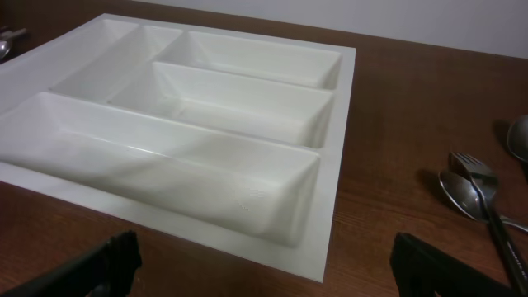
To centre the spoon located at (517, 131), which direction would be counterproductive to pan, right or left?
Left.
Going by the picture, should the spoon located at (517, 131) be shifted left or right to make it more off-centre?
Right.
If an object at the centre and the fork located at (481, 176) were listed from left to right, would the fork located at (481, 176) be listed before or after the centre object?
After.
